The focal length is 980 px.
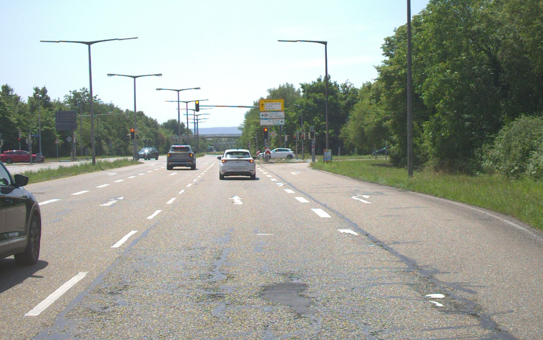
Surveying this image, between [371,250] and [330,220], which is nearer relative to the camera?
[371,250]

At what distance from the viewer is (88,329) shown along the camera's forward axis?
820cm

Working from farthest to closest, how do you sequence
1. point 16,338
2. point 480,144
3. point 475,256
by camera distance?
point 480,144 → point 475,256 → point 16,338

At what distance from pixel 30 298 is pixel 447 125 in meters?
43.5

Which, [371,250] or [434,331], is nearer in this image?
[434,331]

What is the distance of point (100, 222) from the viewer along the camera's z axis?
749 inches

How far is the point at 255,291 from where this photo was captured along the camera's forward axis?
1022 cm

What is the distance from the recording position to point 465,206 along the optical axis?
2376cm

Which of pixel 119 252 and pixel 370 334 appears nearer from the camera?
pixel 370 334

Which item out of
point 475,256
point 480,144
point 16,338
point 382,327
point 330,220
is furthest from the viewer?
point 480,144

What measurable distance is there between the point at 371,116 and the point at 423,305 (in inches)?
2468

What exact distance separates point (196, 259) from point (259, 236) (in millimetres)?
3428

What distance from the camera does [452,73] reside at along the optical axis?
154ft

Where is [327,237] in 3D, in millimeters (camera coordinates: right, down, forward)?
(919, 1091, 16038)

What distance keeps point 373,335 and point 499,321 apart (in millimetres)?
1246

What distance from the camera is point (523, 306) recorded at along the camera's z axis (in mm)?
9287

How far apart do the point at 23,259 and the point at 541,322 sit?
6234mm

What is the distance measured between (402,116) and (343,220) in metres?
42.3

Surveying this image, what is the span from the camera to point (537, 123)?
1557 inches

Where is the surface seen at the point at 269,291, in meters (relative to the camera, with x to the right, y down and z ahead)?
(-0.02, 1.26, 10.29)

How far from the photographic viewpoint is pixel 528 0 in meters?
42.1

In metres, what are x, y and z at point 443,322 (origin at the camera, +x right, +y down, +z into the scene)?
(1.47, 1.29, 8.43)

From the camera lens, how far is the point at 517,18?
46.0 meters
